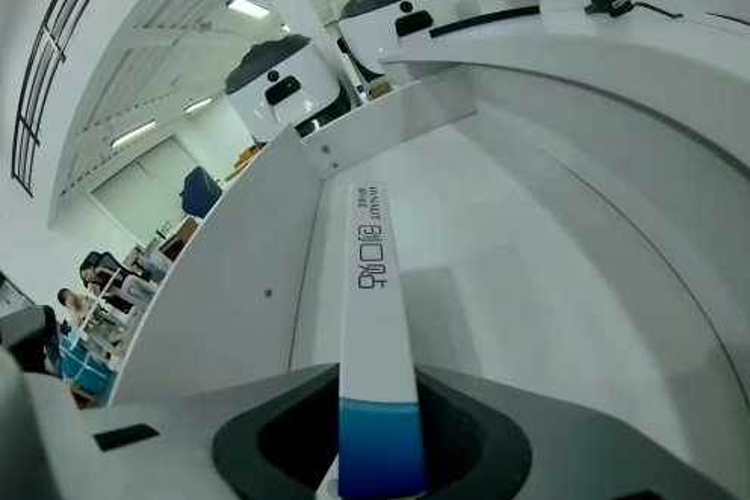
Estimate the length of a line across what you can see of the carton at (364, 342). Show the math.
Real span ≈ 2.7 cm
Endpoints: (340, 342), (409, 342)
Apparent span = 409 − 340 = 69 px
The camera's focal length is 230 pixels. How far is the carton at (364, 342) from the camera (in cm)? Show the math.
Distance = focal length × real span ÷ apparent span = 230 × 2.7 ÷ 69 = 9.0 cm
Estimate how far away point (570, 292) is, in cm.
11.3
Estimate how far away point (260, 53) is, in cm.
74.0
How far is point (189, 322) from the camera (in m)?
0.108
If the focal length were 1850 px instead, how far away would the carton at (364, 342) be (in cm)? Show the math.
Distance = focal length × real span ÷ apparent span = 1850 × 2.7 ÷ 69 = 72.4 cm
